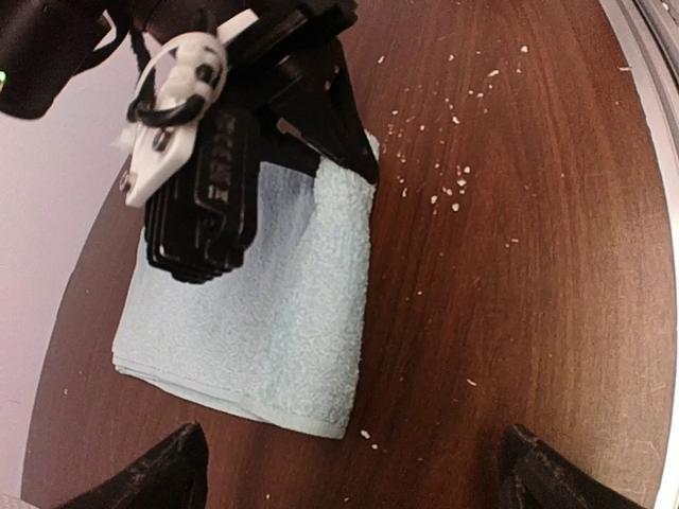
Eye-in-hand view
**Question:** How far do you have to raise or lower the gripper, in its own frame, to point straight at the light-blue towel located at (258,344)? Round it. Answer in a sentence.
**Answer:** Move 0.03 metres down.

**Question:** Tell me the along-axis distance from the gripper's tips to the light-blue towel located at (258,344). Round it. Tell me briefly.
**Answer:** Approximately 0.10 metres.

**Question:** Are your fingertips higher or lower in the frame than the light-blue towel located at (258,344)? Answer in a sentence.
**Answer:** The fingertips are lower in the frame.

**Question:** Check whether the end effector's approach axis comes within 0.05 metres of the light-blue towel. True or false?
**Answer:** false

